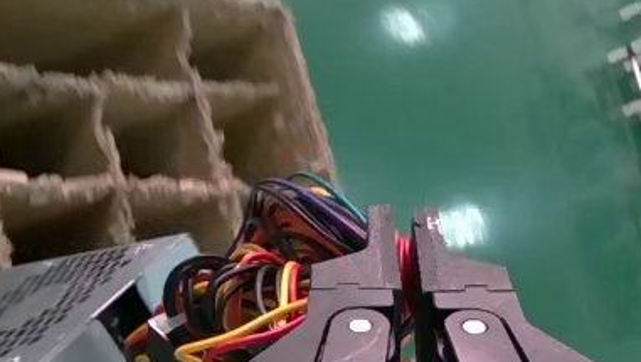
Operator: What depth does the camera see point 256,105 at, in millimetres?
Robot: 641 millimetres.
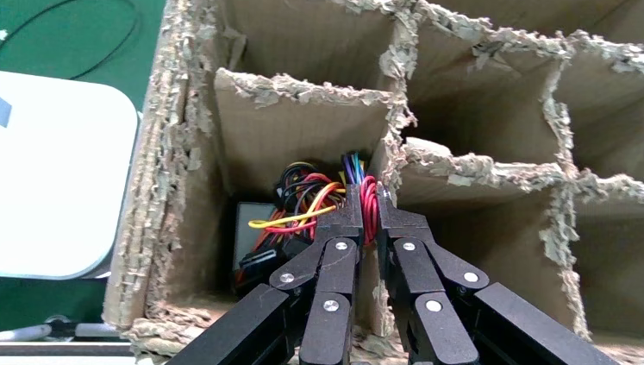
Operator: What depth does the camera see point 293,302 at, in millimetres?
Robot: 95 millimetres.
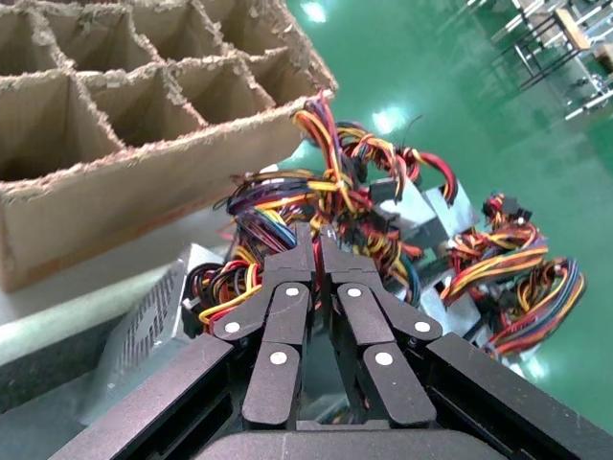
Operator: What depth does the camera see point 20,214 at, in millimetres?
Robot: 292 millimetres.
